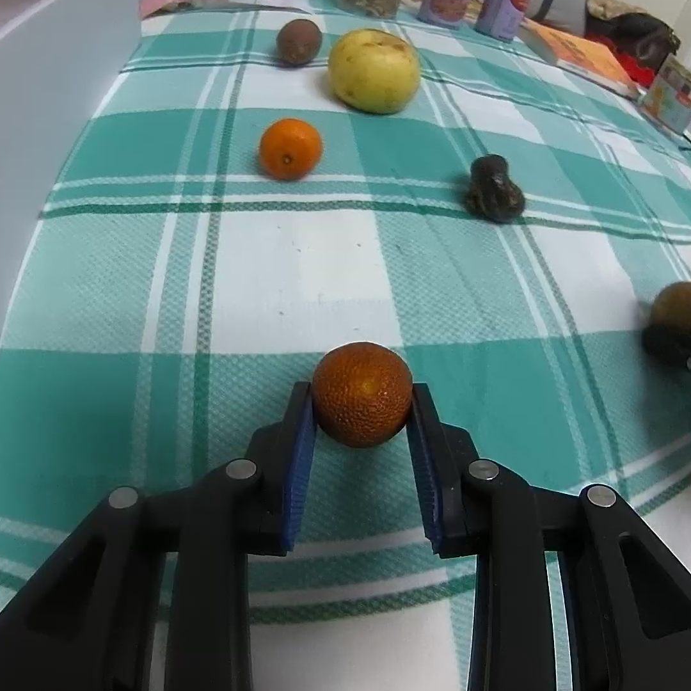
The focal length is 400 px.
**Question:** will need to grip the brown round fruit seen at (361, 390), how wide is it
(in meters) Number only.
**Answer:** 0.028

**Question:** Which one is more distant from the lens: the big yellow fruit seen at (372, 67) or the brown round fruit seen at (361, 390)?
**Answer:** big yellow fruit

